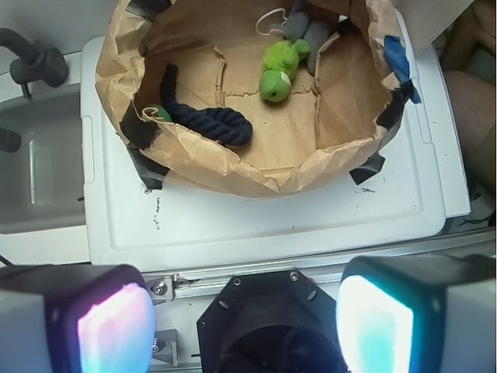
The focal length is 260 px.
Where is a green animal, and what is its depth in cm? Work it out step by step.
Pixel: (282, 57)
Endpoints: (264, 100), (291, 43)
Apparent span = √((291 - 264)² + (100 - 43)²) = 63 px
Actual span ≈ 6.7 cm
Distance = focal length × actual span / apparent span = 260 × 6.7 / 63 = 27.7 cm
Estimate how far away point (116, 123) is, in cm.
18.7
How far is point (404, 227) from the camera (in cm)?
28.1
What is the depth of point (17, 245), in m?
0.305
